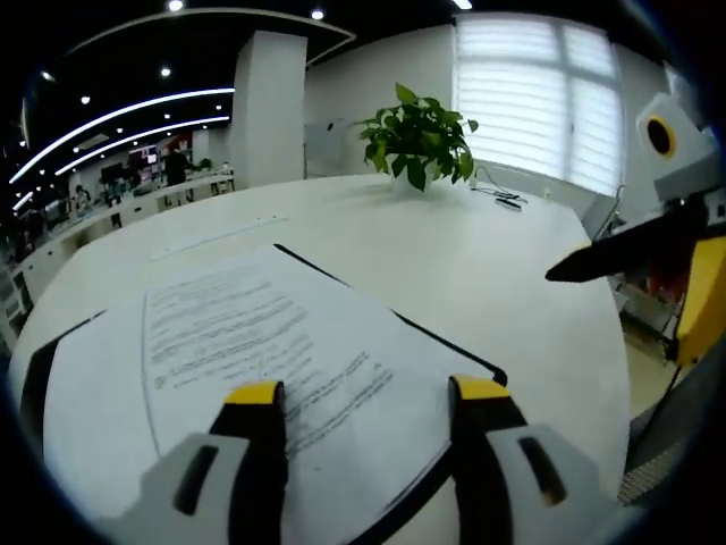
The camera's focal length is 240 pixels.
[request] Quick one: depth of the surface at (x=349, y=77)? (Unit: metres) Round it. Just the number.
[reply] 2.5
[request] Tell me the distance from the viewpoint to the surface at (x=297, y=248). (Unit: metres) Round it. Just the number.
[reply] 0.3
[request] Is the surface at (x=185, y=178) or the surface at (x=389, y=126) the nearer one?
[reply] surface at (x=389, y=126)
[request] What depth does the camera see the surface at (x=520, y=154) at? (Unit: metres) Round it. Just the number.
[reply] 1.6
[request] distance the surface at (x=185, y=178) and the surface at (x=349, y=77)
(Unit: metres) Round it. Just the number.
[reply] 3.2
